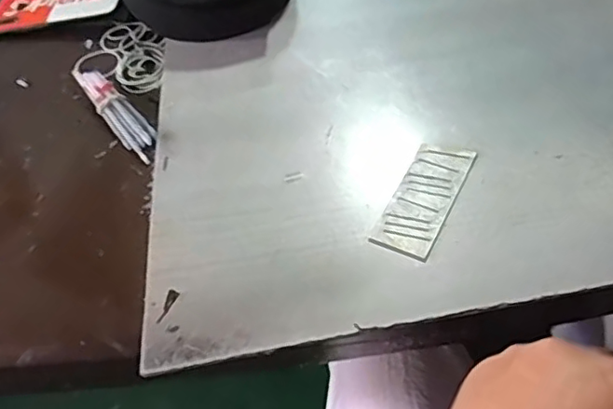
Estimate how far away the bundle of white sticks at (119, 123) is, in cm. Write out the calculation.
Endpoints: (73, 70), (151, 163)
Real size ~ 12.0 cm
Apparent size = sqrt((151 - 73)**2 + (163 - 70)**2) = 121 px
Focal length ~ 580 px
Distance from the camera = focal length * real size / apparent size = 580 * 12.0 / 121 = 57.5 cm
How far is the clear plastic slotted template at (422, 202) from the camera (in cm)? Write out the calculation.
Endpoints: (446, 150), (395, 252)
Real size ~ 9.6 cm
Apparent size = sqrt((446 - 395)**2 + (252 - 150)**2) = 114 px
Distance from the camera = focal length * real size / apparent size = 580 * 9.6 / 114 = 48.8 cm
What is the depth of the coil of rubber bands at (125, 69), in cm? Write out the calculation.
Endpoints: (72, 67), (163, 67)
Real size ~ 9.9 cm
Apparent size = 163 - 72 = 91 px
Distance from the camera = focal length * real size / apparent size = 580 * 9.9 / 91 = 63.1 cm
